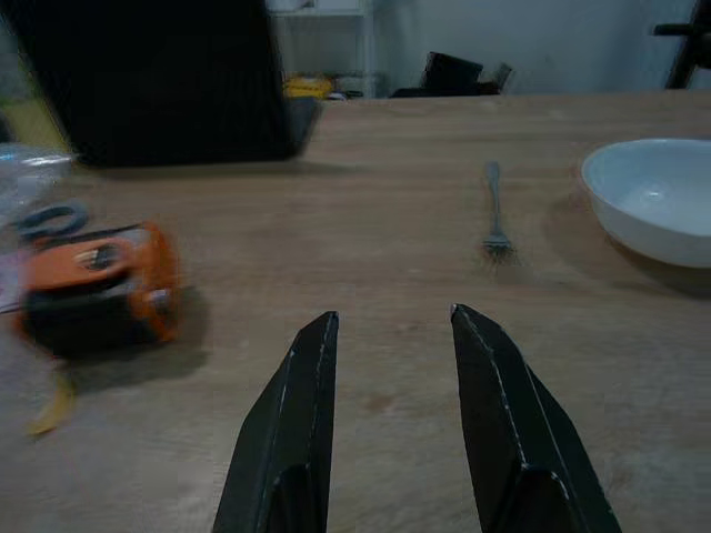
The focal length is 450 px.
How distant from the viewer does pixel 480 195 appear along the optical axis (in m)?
0.404

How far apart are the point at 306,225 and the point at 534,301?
19.1 cm

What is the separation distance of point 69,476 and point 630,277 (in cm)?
34.3

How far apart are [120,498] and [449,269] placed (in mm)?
232

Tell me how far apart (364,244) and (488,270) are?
0.313 feet

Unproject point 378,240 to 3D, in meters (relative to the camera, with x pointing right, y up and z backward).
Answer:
(0.012, 0.021, -0.363)

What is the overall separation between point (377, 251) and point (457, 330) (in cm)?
24.6

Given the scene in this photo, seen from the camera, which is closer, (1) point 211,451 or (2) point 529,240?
(1) point 211,451

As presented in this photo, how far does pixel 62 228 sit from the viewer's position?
0.406 m

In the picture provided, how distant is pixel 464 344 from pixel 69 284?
0.228m

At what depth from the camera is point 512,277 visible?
0.316 metres

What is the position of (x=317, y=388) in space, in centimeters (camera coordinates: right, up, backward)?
(-0.8, -2.1, -7.9)

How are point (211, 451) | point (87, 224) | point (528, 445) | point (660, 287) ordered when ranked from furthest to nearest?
point (87, 224), point (660, 287), point (211, 451), point (528, 445)

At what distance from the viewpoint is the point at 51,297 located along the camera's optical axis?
0.806ft

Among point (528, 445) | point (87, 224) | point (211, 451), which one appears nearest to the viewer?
point (528, 445)

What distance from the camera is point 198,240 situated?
38.1 centimetres

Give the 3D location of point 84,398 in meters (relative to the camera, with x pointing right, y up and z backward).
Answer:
(-0.154, -0.072, -0.256)

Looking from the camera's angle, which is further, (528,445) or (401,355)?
(401,355)

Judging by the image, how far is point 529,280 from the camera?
1.028 feet

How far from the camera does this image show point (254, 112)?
1.507ft

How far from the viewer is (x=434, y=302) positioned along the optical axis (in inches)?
11.91

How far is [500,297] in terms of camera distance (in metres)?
0.302

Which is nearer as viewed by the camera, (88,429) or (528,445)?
(528,445)
